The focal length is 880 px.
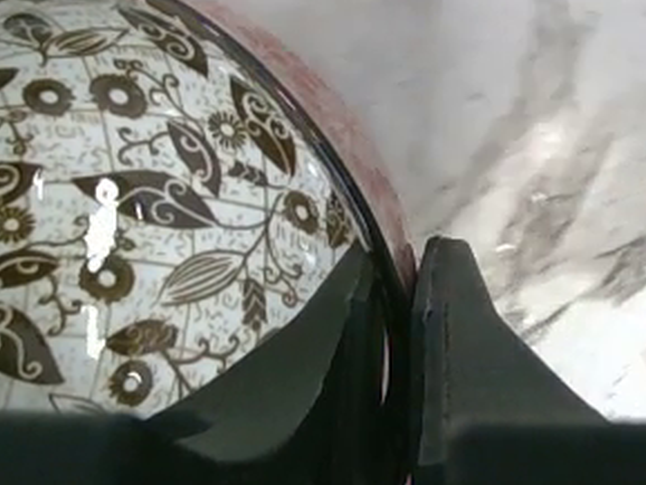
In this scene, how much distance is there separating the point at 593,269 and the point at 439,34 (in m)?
0.069

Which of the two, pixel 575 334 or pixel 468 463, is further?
pixel 575 334

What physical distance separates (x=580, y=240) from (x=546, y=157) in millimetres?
23

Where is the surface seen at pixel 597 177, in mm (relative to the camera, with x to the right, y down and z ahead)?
(65, -15, 201)

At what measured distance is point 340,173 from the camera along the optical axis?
0.124m

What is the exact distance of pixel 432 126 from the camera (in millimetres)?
201

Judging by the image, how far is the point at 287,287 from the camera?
0.558 ft

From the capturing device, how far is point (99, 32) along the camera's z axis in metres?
0.159

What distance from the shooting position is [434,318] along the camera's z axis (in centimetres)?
10.5

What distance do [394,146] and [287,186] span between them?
48mm

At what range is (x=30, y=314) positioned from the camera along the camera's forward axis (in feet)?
0.612

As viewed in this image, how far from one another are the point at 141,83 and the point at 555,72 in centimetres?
9.1

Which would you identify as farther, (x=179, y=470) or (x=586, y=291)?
(x=586, y=291)

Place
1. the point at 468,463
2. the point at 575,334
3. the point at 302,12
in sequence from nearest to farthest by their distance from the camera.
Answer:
the point at 468,463
the point at 302,12
the point at 575,334

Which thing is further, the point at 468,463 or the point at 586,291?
the point at 586,291

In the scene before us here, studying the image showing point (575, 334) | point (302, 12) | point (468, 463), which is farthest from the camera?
point (575, 334)

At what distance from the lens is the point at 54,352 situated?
0.187 metres

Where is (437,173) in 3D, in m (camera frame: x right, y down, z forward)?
(0.027, -0.016, 0.205)

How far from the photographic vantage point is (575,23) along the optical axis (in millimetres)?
188

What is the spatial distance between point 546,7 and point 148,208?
0.313 feet

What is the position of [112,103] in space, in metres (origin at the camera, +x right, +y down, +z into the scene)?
(-0.039, -0.027, 0.171)

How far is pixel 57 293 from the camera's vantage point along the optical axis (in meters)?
0.187

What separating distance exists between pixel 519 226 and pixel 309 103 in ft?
0.304
